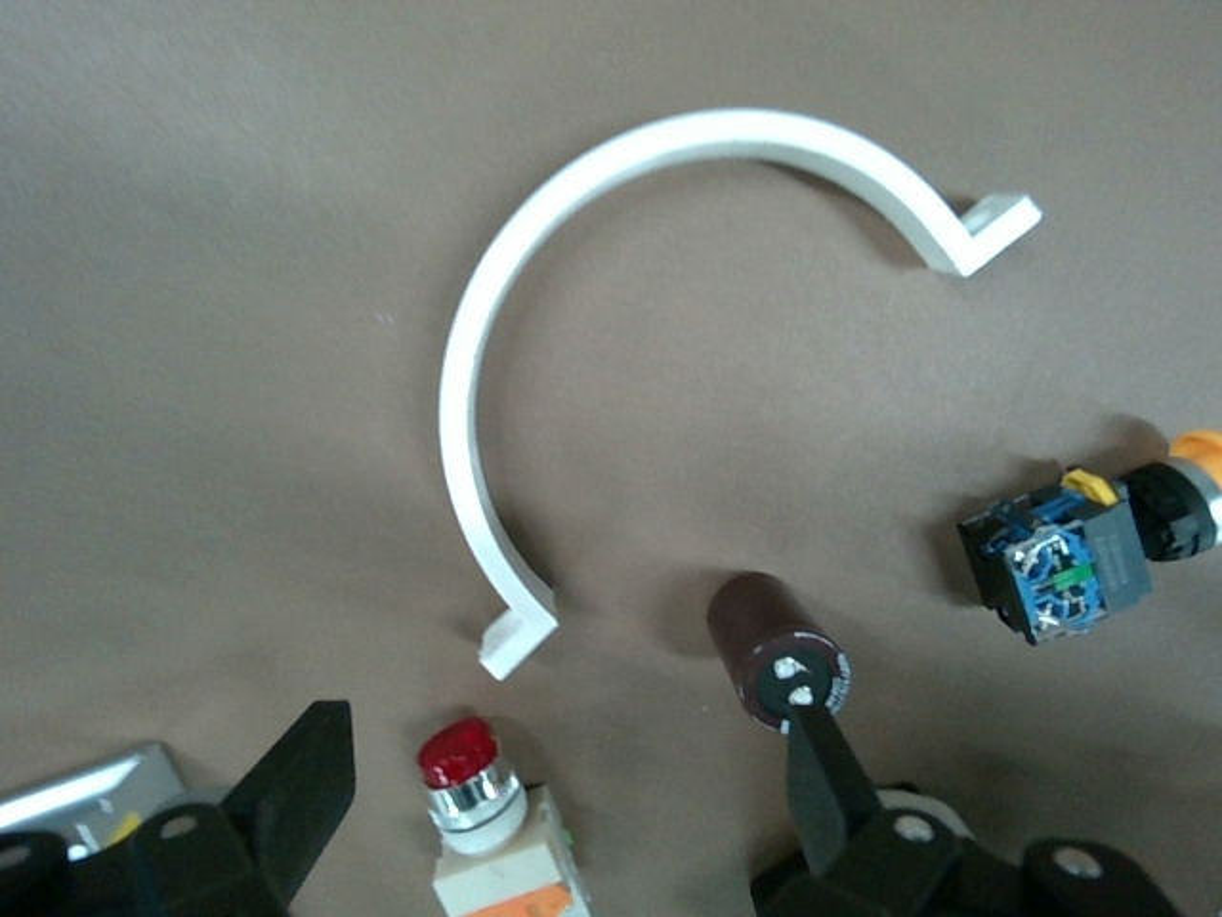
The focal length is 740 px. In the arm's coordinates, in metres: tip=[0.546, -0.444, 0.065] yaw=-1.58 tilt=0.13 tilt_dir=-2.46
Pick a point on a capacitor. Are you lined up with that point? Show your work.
Capacitor: at (783, 660)
Spot straight below the gripper: (565, 619)
Offset right in the picture ≈ 0.057 m
Offset up in the picture ≈ 0.004 m
Picture right, in the arm's axes = (cos(yaw), sin(yaw)) = (cos(-1.58), sin(-1.58)) = (-0.009, -1.000)
Picture up, in the arm's axes = (-sin(yaw), cos(yaw)) = (1.000, -0.009)
Move = offset right * picture right + offset up * picture up = 0.057 * (-0.009, -1.000) + 0.004 * (1.000, -0.009) = (0.003, -0.057) m
Target = tip + move = (0.546, -0.444) + (0.003, -0.057) = (0.549, -0.501) m
Length of the move = sqrt(0.003^2 + (-0.057)^2) = 0.057 m
Lined up (within 0.02 m)? 0.057 >= 0.02, so no
